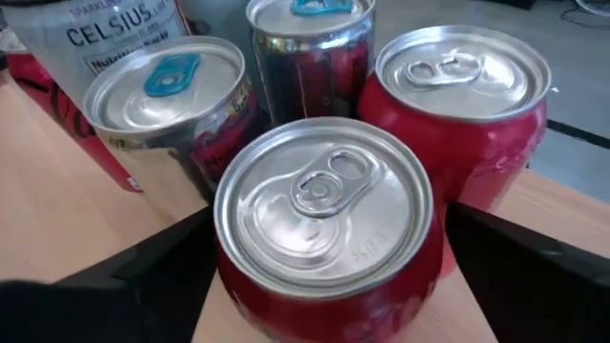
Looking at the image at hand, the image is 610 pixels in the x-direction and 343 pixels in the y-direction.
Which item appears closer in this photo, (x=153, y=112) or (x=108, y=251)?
(x=153, y=112)

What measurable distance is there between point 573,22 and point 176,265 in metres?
2.58

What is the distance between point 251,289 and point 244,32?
136mm

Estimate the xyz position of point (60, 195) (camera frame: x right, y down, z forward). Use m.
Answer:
(-0.248, 0.024, 0.315)

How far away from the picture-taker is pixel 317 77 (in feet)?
0.40

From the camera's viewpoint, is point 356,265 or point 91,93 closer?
point 356,265

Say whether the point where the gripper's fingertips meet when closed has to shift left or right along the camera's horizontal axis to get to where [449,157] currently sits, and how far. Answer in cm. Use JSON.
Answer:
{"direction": "right", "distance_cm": 3.2}

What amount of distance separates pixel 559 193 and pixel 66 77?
28.7cm

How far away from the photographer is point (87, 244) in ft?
0.90

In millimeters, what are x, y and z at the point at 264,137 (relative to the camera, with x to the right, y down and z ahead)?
(-12, -10, 94)

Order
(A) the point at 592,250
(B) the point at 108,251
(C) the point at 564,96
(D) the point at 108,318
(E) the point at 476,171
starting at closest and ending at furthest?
(D) the point at 108,318, (E) the point at 476,171, (A) the point at 592,250, (B) the point at 108,251, (C) the point at 564,96

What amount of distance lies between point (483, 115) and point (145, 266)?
0.09 m

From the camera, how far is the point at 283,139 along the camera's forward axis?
95 mm

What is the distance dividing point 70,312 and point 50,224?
0.33 metres

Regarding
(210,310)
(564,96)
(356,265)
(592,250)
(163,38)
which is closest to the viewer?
(356,265)

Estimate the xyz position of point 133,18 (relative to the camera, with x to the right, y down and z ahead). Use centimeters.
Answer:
(-6.1, -5.4, 11.0)

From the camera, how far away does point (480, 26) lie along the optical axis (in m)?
1.94

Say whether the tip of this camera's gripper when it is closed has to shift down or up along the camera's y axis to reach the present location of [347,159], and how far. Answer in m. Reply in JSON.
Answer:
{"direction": "up", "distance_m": 0.022}

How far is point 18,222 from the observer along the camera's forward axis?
29.7 cm

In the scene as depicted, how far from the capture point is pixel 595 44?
5.598 feet

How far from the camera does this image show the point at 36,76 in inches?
6.55

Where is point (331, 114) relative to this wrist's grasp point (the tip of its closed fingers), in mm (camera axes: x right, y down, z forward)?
(0, -43, 23)

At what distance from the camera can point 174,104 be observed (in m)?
0.09

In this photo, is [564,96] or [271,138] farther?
[564,96]

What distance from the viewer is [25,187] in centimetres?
32.8

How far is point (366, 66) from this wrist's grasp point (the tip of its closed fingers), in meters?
0.07

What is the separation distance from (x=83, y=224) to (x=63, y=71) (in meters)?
0.22
